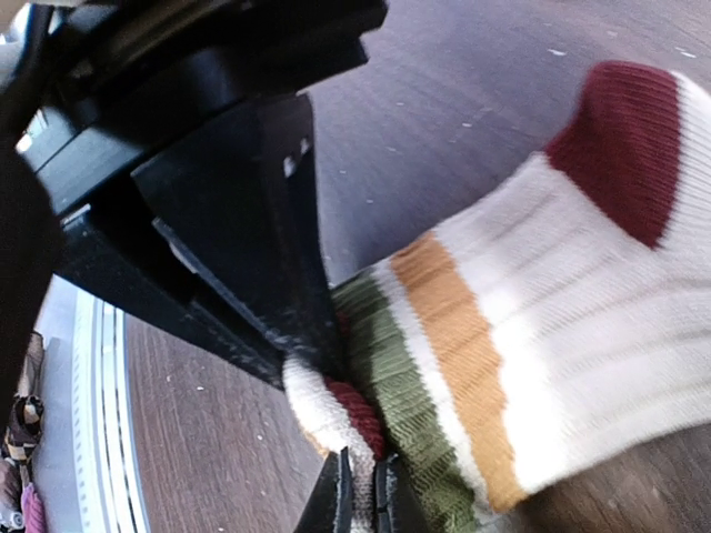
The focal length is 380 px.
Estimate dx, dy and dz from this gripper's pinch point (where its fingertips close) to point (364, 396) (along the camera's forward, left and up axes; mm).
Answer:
(5, 1, 19)

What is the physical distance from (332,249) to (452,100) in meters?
0.071

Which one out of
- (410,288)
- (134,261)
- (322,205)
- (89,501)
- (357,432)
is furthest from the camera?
(89,501)

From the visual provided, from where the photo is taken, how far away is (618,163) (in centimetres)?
8.4

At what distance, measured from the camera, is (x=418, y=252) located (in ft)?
0.357

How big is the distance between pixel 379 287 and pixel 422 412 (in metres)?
0.038

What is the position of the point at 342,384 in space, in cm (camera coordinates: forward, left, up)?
(9.6, 0.5, -3.2)

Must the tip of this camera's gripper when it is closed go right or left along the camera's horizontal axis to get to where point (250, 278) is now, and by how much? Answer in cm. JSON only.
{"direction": "left", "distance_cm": 2.1}

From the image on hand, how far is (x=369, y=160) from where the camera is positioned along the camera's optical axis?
5.55 inches

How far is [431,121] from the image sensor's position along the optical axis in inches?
5.10

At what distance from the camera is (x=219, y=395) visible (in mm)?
147

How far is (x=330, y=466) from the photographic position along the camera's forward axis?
80mm

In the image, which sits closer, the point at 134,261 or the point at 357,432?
the point at 134,261

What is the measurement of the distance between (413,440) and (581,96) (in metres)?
0.112

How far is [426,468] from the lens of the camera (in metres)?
0.083

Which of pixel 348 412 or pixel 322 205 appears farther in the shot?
pixel 322 205

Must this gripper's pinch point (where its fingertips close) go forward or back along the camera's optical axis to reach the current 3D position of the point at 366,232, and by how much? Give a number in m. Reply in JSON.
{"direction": "forward", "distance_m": 0.037}

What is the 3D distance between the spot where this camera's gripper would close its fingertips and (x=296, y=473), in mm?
34

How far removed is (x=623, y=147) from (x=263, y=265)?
0.098 m

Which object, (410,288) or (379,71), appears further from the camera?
(379,71)

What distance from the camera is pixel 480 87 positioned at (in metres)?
0.122

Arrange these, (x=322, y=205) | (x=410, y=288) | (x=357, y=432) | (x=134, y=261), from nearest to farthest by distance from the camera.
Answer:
(x=134, y=261)
(x=357, y=432)
(x=410, y=288)
(x=322, y=205)

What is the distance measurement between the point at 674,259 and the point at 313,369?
0.094m

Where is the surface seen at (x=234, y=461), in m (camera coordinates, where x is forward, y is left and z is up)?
(0.129, 0.050, -0.078)

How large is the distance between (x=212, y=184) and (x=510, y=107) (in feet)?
0.337

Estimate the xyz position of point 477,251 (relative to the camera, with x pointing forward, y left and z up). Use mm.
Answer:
(99, -31, 3)

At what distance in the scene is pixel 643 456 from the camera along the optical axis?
6.0cm
